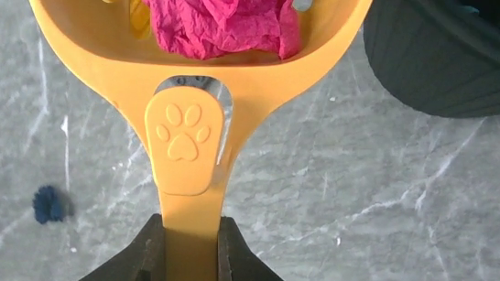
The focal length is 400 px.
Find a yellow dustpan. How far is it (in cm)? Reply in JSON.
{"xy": [184, 137], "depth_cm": 10.6}
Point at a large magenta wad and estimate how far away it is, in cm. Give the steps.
Position in the image: (227, 5)
Endpoints: (148, 6), (293, 6)
Span in the image = 293 - 148 = 145 px
Real span: about 4.3 cm
Distance from the camera = focal length * real span / span in the image = 400 * 4.3 / 145 = 11.9 cm
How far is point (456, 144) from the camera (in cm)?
39.6
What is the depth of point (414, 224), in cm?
40.7
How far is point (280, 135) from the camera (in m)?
0.44
